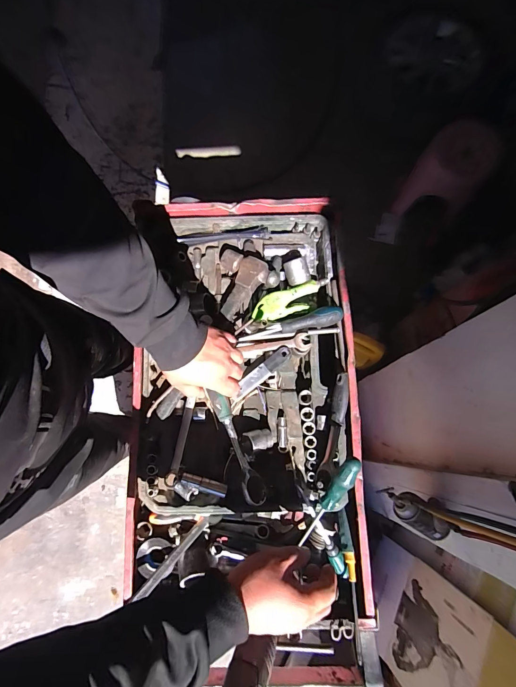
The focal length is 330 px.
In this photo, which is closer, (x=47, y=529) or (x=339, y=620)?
(x=339, y=620)

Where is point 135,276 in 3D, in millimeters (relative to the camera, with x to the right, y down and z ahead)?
(-136, -72, 370)

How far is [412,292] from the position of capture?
1443 millimetres

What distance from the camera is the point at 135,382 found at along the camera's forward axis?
0.547m

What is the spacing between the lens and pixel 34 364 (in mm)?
319

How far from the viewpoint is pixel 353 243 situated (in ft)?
5.210

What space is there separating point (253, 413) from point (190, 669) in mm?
348

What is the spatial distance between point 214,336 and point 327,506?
1.010ft

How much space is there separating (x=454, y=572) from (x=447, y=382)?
60.9 cm

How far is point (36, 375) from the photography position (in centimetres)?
31.8

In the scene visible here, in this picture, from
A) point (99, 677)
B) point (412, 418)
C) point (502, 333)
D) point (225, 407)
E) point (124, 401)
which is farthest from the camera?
point (124, 401)

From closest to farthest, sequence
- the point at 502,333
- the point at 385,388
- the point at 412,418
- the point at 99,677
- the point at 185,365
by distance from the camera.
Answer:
the point at 99,677, the point at 185,365, the point at 502,333, the point at 412,418, the point at 385,388

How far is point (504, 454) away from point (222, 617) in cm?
55.4

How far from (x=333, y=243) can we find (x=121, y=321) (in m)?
0.417

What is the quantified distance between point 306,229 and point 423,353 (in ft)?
1.466

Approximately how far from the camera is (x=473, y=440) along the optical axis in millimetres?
675

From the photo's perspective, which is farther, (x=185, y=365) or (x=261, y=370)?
(x=261, y=370)

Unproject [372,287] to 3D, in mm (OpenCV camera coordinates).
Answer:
(503, -236, 1511)

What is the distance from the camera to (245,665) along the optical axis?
372 millimetres

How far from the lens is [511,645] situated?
2.216 feet

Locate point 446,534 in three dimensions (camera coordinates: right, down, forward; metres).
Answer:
(0.399, 0.408, 0.684)

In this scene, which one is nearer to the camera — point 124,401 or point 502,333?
point 502,333

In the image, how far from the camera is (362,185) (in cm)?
174.8
